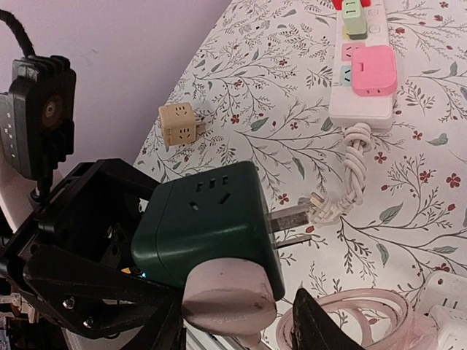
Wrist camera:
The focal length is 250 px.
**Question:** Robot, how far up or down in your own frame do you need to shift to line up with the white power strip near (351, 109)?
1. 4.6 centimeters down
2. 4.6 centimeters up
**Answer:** 2

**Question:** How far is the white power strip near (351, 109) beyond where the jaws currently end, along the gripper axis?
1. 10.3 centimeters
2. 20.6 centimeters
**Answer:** 2

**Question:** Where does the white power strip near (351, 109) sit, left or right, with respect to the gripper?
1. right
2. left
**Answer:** 1

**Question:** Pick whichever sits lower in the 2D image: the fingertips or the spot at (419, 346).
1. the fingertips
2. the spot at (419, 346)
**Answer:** 2

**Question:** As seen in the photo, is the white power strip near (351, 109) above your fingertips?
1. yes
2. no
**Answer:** 1

